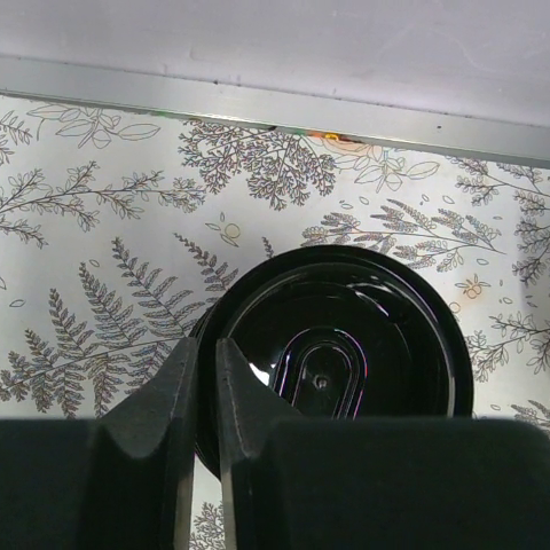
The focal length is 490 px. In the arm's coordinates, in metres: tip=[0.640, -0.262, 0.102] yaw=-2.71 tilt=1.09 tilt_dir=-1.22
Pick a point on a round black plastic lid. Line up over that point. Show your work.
Round black plastic lid: pixel (342, 361)
Going straight down, the gripper lands at: (209, 342)
Gap right in the picture ≈ 0.045 m
Gap up in the picture ≈ -0.004 m
Picture right, in the arm's axes = (cos(yaw), sin(yaw)) = (cos(-2.71), sin(-2.71)) = (-0.908, -0.418)
Picture up, in the arm's axes = (-sin(yaw), cos(yaw)) = (0.418, -0.908)
Move = gap right * picture right + gap up * picture up = 0.045 * (-0.908, -0.418) + (-0.004) * (0.418, -0.908) = (-0.043, -0.015) m
Target = tip + move = (0.640, -0.262) + (-0.043, -0.015) = (0.597, -0.277) m
Distance to move = sqrt((-0.043)^2 + (-0.015)^2) = 0.046 m
Already lined up (within 0.02 m)? 0.046 >= 0.02, so no
